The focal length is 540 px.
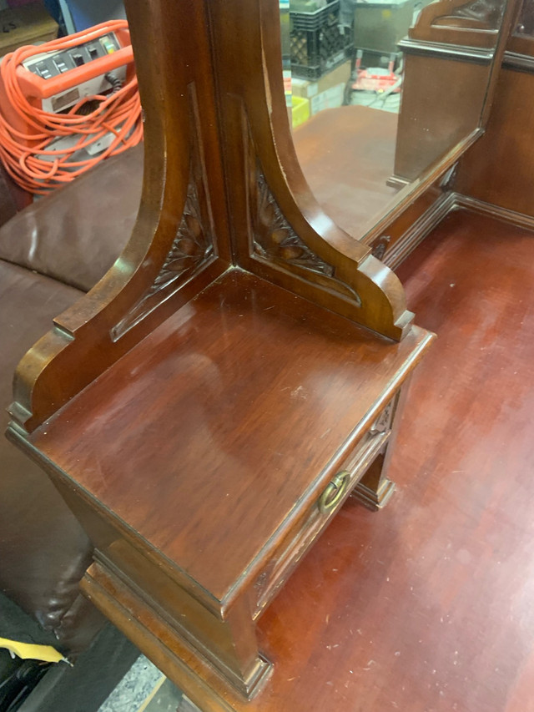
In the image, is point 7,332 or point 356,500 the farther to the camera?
point 7,332

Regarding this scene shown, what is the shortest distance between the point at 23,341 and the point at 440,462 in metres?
0.84

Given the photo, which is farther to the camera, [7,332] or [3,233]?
[3,233]

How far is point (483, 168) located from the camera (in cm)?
101

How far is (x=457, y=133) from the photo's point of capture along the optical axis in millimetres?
947

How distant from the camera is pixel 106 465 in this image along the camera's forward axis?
47 cm

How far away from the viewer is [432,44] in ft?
2.90

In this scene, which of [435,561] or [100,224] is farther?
[100,224]

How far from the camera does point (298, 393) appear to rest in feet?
1.68

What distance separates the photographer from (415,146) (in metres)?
0.91

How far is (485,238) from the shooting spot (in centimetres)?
101

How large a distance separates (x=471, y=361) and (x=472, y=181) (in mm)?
406

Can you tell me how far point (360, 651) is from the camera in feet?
2.02

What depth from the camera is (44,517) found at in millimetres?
848

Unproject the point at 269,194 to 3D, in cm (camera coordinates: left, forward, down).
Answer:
(0, 56, -17)

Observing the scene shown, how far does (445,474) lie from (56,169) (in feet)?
4.36

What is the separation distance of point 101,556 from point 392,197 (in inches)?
25.4

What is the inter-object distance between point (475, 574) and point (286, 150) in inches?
21.0

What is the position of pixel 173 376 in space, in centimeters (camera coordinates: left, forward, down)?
(9, 53, 2)

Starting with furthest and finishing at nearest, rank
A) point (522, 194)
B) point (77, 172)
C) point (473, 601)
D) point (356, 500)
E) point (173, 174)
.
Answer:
point (77, 172), point (522, 194), point (356, 500), point (473, 601), point (173, 174)

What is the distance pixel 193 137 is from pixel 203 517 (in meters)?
0.34

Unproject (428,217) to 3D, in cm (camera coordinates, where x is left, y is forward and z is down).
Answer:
(-29, 99, -25)

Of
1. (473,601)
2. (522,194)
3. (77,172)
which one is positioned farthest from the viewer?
(77,172)
